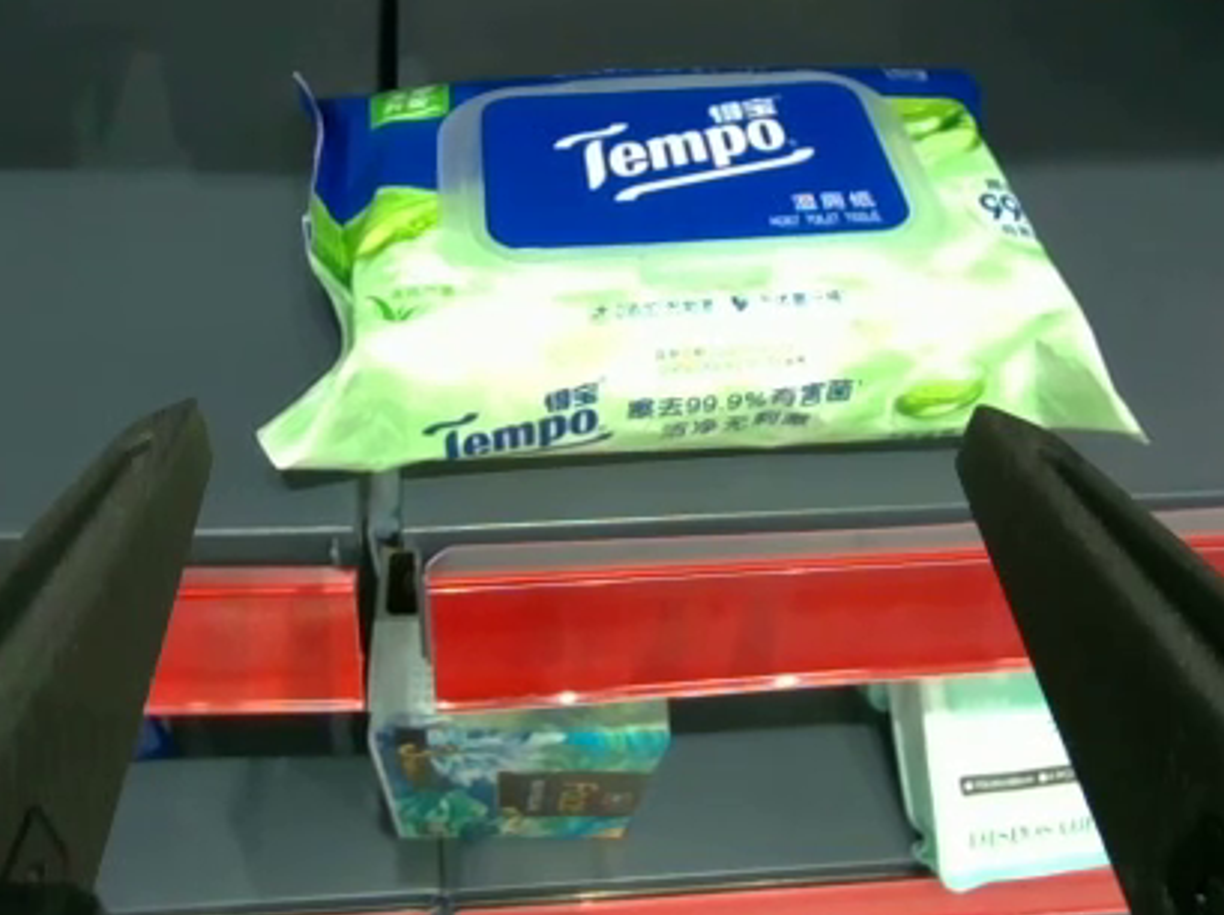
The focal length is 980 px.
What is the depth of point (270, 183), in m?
0.299
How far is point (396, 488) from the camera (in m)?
0.239
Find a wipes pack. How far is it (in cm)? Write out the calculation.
Location: (650, 261)
Edge pixels: (323, 280), (1040, 245)
Span in the image = sqrt((1040 - 323)**2 + (280 - 245)**2) = 718 px
True span ~ 16.6 cm
Distance from the camera = focal length * true span / span in the image = 980 * 16.6 / 718 = 22.7 cm
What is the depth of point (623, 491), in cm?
23.7
